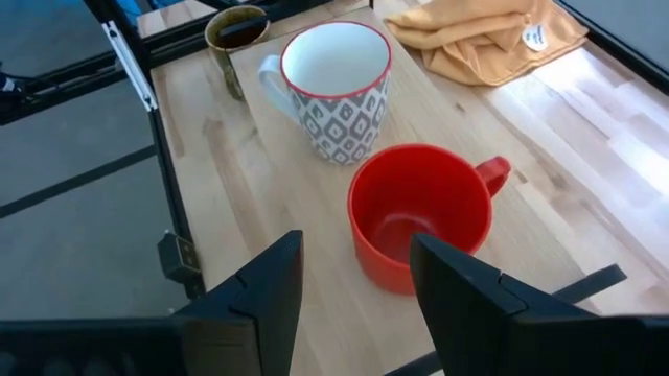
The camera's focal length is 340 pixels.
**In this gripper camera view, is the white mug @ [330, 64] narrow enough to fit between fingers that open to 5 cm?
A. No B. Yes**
A

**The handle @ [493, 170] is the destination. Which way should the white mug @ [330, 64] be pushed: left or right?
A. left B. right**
B

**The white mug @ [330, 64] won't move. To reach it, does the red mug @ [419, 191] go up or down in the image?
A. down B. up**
B

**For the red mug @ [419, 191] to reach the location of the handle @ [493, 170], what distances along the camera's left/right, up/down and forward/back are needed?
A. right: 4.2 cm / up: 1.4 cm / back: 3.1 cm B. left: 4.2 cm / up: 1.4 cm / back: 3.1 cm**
A

